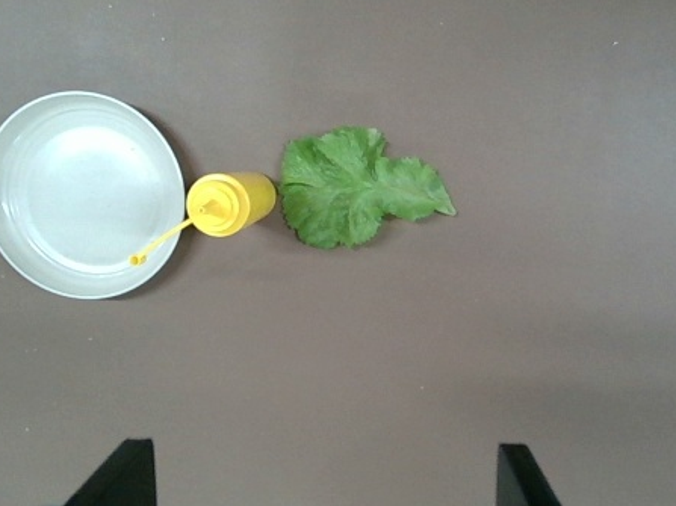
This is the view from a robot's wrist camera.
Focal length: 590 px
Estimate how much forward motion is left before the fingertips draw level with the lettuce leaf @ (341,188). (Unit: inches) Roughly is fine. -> approximately 16 inches
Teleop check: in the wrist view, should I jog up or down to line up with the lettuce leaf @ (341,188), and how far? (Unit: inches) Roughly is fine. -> up by 3 inches
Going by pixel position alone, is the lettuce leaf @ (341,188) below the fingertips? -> no
